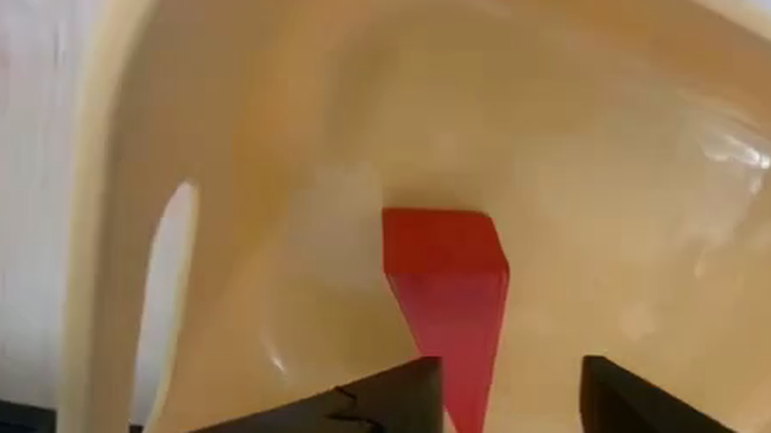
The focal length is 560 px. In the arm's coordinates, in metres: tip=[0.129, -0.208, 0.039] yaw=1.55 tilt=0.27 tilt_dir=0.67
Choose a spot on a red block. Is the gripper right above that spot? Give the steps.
Red block: pixel (447, 306)
Spot straight below the gripper: (495, 336)
Offset right in the image ≈ -0.010 m
Offset up in the image ≈ 0.008 m
Image right, in the arm's axes = (cos(yaw), sin(yaw)) = (cos(1.55), sin(1.55)) = (0.021, 1.000)
Image up, in the arm's axes = (-sin(yaw), cos(yaw)) = (-1.000, 0.021)
Move = offset right × image right + offset up × image up = -0.010 × (0.021, 1.000) + 0.008 × (-1.000, 0.021) = (-0.008, -0.010) m
Target = tip + move = (0.129, -0.208) + (-0.008, -0.010) = (0.121, -0.218) m
Distance to move = √((-0.008)² + (-0.010)²) = 0.013 m
Lined up (within 0.02 m)? 0.013 < 0.02, so yes
